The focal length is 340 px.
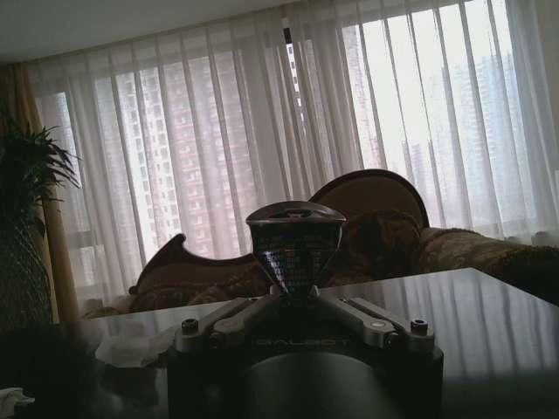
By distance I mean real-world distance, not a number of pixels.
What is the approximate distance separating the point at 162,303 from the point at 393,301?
136.4cm

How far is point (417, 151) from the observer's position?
2.351 m

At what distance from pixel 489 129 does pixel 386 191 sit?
44.00 inches

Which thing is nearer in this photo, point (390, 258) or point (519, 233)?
point (390, 258)

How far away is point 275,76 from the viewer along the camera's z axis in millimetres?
2424

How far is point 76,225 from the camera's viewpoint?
102.17 inches

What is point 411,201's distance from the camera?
68.38 inches

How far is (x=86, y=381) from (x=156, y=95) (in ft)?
7.961

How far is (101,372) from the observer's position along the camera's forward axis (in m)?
0.420

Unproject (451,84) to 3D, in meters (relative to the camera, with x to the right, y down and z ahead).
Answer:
(1.195, -0.867, 2.310)

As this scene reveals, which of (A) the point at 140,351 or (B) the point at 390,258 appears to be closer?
(A) the point at 140,351

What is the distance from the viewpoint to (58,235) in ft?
8.251

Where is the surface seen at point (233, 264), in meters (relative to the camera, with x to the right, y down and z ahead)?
(-0.226, 0.284, 1.836)

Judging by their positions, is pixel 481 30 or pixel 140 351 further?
pixel 481 30

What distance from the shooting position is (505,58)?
2277 mm

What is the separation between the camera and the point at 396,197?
5.699 ft

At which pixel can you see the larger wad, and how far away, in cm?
(132,348), 40.9 cm

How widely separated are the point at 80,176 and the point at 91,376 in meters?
2.541
